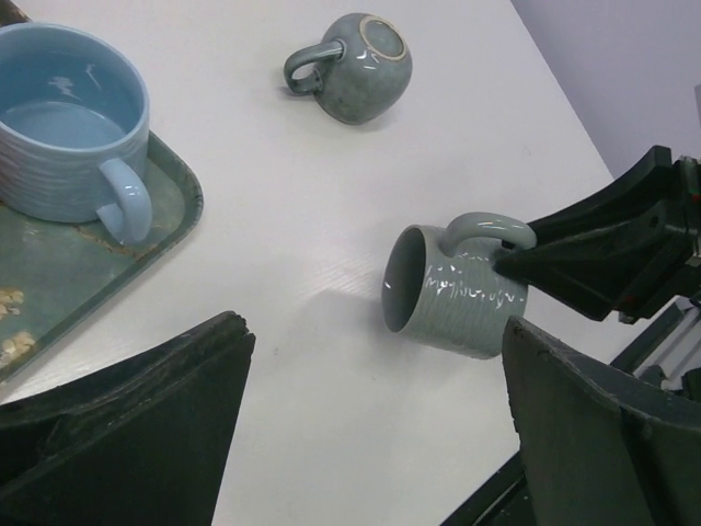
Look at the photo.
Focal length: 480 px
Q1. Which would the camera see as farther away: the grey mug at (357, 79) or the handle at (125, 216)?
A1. the grey mug

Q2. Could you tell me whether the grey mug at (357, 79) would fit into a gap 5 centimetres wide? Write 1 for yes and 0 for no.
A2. 0

